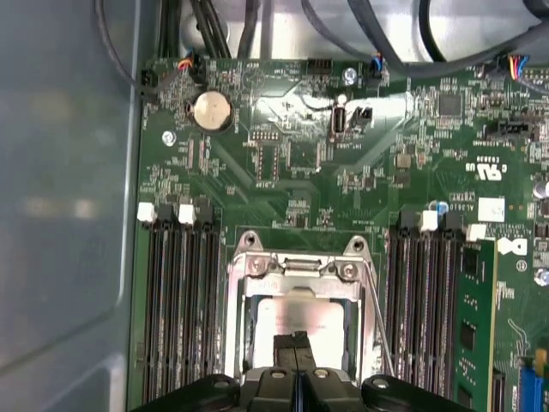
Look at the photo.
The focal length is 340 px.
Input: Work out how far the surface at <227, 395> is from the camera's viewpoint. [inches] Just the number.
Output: 3.9
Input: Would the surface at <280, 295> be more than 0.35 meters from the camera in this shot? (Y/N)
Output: N
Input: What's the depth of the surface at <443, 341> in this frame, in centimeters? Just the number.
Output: 16.8
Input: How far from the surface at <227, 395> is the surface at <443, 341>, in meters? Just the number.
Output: 0.121
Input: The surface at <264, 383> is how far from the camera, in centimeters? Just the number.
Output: 10.1
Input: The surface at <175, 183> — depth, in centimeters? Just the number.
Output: 18.2
